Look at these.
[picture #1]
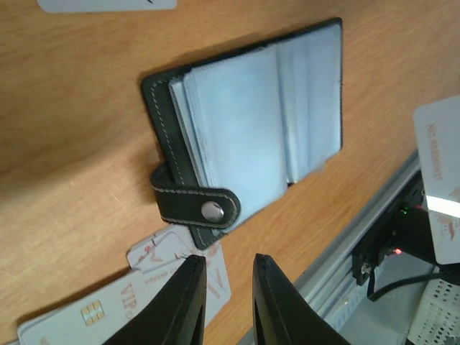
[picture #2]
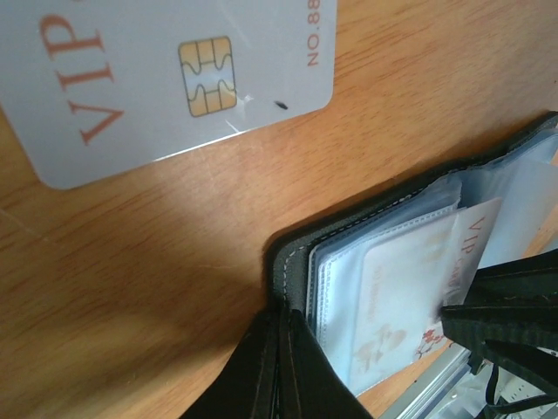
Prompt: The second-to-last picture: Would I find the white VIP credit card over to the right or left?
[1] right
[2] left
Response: 1

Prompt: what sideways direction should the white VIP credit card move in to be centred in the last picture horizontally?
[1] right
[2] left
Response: 1

